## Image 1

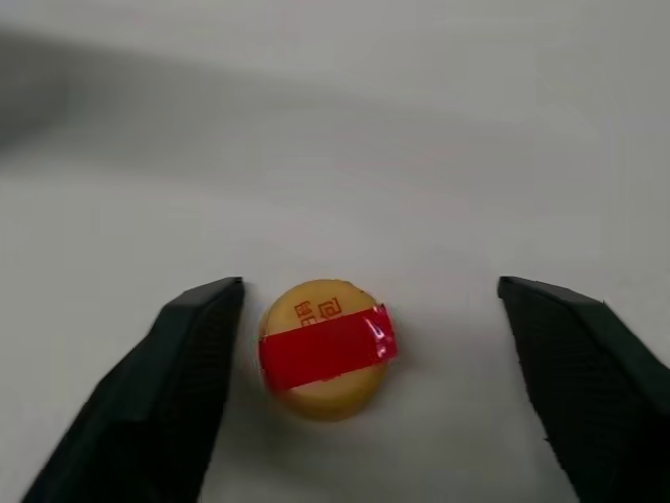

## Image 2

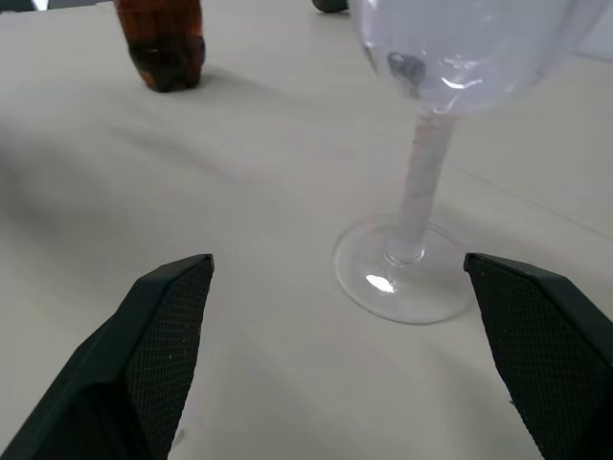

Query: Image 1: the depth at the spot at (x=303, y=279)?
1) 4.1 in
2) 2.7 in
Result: 1) 4.1 in
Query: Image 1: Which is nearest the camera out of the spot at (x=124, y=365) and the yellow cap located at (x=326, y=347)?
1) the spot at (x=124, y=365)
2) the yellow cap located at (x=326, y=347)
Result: 1) the spot at (x=124, y=365)
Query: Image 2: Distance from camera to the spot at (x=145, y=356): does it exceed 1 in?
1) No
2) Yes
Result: 2) Yes
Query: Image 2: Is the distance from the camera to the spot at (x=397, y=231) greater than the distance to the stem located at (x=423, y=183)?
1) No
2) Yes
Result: 2) Yes
